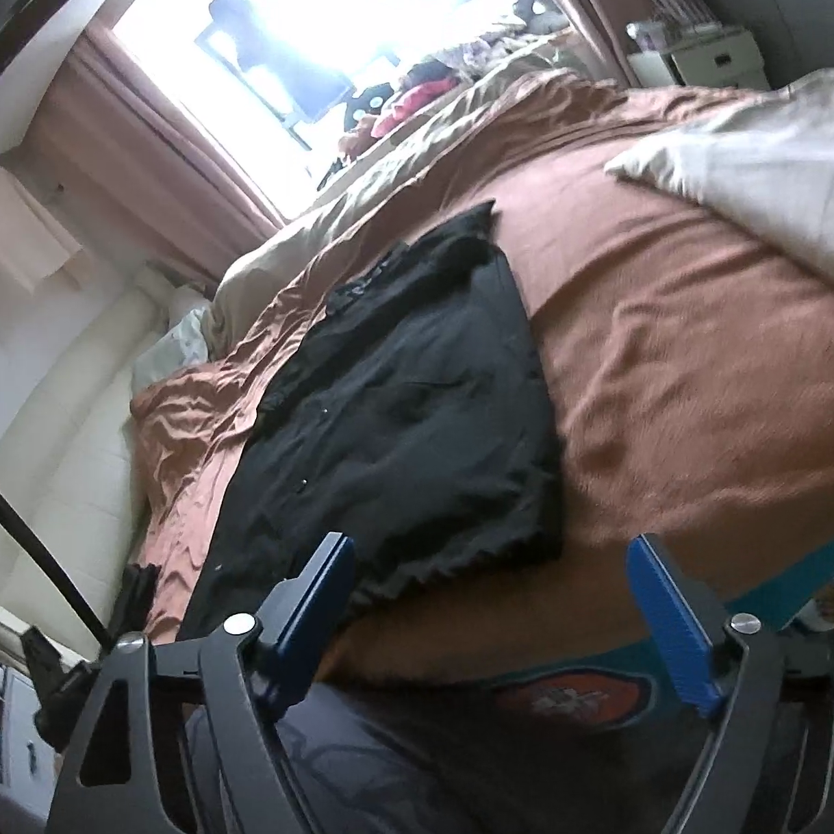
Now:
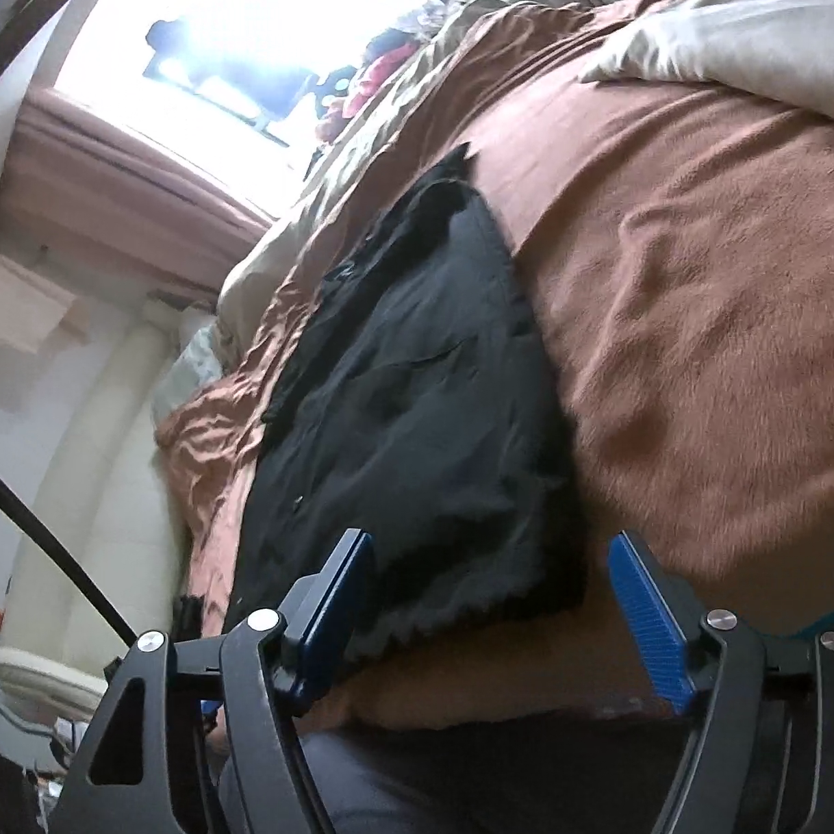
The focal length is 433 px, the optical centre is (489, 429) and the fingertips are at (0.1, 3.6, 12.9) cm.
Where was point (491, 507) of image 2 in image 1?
[503, 488]
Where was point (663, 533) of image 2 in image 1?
[616, 517]
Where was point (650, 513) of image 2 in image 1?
[608, 504]
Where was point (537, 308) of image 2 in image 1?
[542, 360]
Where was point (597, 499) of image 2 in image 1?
[575, 491]
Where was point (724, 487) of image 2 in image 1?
[658, 492]
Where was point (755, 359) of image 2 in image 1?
[690, 416]
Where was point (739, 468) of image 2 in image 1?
[669, 481]
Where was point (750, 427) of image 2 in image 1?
[680, 457]
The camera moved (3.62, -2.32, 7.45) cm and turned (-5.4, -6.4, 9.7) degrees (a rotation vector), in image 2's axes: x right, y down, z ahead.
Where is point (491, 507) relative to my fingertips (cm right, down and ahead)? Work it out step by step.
In image 1: (503, 488)
Lens distortion: small
Corrected for the turn = (503, 488) rotated by (5.4, 6.4, -9.7) degrees = (558, 440)
Shift in x = 558 - 491 = 67 px
Pixels from centre = 558 - 489 = 69 px
Depth = (focal length · move right - pixels from centre · move ahead) / shift = (433 · 3.62 - 69 · 7.45) / 67 = (1567.46 - 514.05) / 67 = 1053.41 / 67 = 15.7 cm
Right of the camera = (x - centre x) · depth / focal length = (491 - 489) · 15.7 / 433 = 0.1 cm
Down from the camera = (y - centre y) · depth / focal length = (507 - 429) · 15.7 / 433 = 2.8 cm
Offset = (right, down, depth) - fingertips = (0.1, 2.8, 15.7) - (0.1, 3.6, 12.9) = (0.0, -0.8, 2.8) cm
Would closing now pinch that exact spot? no
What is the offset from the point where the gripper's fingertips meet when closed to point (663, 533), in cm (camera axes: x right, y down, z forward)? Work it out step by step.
In image 1: (616, 517)
Lens distortion: small
Corrected for the turn = (616, 517) rotated by (5.4, 6.4, -9.7) degrees = (679, 451)
Shift in y = 451 - 533 = -82 px
Pixels from centre = 451 - 429 = 22 px
Depth = (focal length · move down - pixels from centre · move ahead) / shift = (433 · (-2.32) - 22 · 7.45) / (-82) = (-1004.56 - 163.9) / (-82) = -1168.46 / (-82) = 14.2 cm
Right of the camera ≈ 6.2 cm
Down from the camera ≈ 3.6 cm
Offset = (right, down, depth) - fingertips = (6.2, 3.6, 14.2) - (0.1, 3.6, 12.9) = (6.1, 0.0, 1.3) cm
Would closing now pinch that exact spot? no
